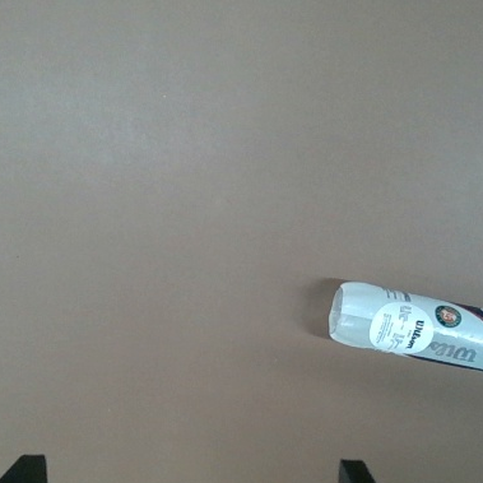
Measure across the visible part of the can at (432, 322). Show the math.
Actual size ≈ 6.9 cm
Edges: (425, 359), (437, 299)
Size in the image = √((437 − 425)² + (359 − 299)²) = 61 px
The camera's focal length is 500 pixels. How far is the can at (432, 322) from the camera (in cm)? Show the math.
Depth = focal length × actual size / size in the image = 500 × 6.9 / 61 = 56.6 cm
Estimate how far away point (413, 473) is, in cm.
65.7
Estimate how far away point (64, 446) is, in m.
0.682
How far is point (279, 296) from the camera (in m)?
0.619
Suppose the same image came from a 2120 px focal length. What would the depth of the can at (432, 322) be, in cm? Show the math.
Depth = focal length × actual size / size in the image = 2120 × 6.9 / 61 = 239.8 cm
